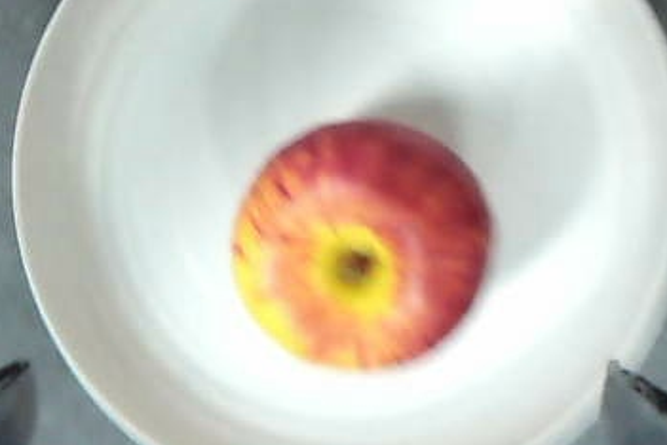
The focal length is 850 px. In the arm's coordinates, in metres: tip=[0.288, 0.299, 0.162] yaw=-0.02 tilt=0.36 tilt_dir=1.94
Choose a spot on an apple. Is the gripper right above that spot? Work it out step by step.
Apple: pixel (362, 232)
Going straight down, the gripper lands at: (379, 309)
Error right in the picture ≈ -0.004 m
Error up in the picture ≈ 0.020 m
Picture right, in the arm's axes = (cos(yaw), sin(yaw)) = (cos(-0.02), sin(-0.02)) = (1.000, -0.020)
Picture up, in the arm's axes = (-sin(yaw), cos(yaw)) = (0.020, 1.000)
Move = error right × picture right + error up × picture up = -0.004 × (1.000, -0.020) + 0.020 × (0.020, 1.000) = (-0.004, 0.020) m
Target = tip + move = (0.288, 0.299) + (-0.004, 0.020) = (0.284, 0.319) m
Distance to move = √((-0.004)² + 0.020²) = 0.02040 m
Lined up (within 0.02 m)? 0.02040 ≥ 0.02, so no
